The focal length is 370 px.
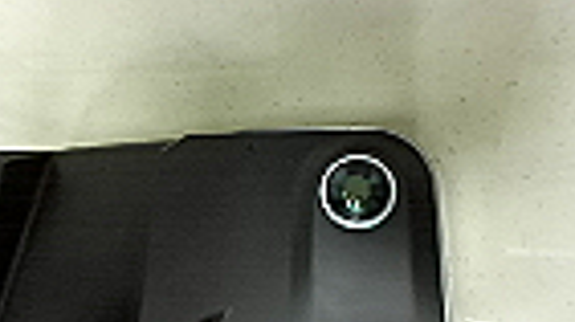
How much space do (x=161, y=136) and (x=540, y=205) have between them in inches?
23.31

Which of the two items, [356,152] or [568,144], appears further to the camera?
[568,144]

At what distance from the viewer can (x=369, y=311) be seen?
24.6 centimetres

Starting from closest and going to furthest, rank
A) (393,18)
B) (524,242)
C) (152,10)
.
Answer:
(524,242) → (393,18) → (152,10)

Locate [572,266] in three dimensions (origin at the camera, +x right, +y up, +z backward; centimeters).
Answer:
(34.0, -12.7, -43.3)

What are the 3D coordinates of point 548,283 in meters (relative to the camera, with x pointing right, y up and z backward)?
(0.314, -0.148, -0.437)

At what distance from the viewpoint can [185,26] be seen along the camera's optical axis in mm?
699

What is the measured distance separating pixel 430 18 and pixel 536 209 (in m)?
0.314

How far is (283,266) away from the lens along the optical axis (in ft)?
0.883

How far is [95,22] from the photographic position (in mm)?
766

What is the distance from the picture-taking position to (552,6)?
51.9 centimetres

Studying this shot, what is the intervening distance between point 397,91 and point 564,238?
0.937ft

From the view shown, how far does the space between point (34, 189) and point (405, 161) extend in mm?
396

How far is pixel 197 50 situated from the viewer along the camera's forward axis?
26.82 inches

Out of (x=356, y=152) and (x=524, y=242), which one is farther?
(x=524, y=242)

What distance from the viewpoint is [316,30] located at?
2.033 ft

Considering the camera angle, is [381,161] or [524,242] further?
[524,242]

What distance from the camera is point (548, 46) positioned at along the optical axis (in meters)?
0.507

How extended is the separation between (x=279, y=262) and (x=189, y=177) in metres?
0.106

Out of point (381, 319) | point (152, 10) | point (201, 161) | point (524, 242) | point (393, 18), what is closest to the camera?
point (381, 319)

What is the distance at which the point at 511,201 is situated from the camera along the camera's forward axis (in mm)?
467

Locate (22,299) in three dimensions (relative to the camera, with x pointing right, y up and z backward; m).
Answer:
(-0.265, -0.139, -0.364)

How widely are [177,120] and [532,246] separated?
57.3 centimetres
